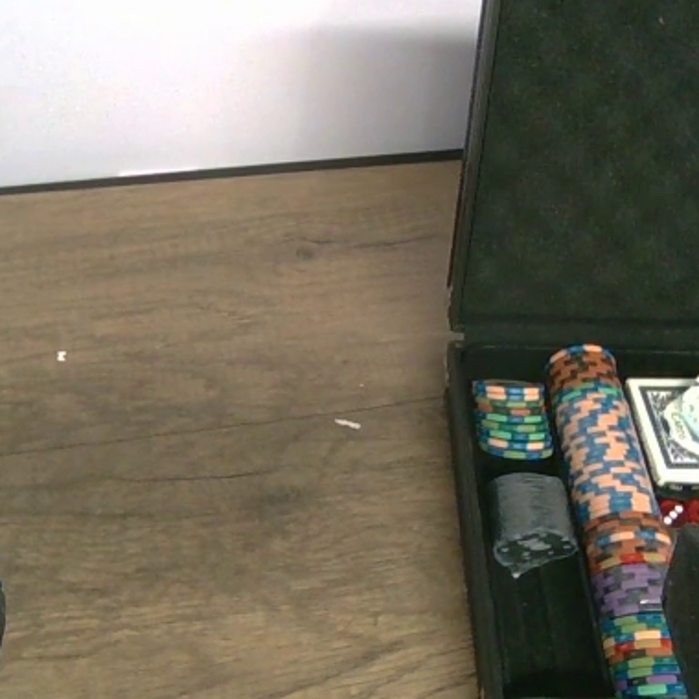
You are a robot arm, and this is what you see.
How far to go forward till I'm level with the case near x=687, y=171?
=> About 12.1 inches
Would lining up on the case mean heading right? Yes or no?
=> Yes
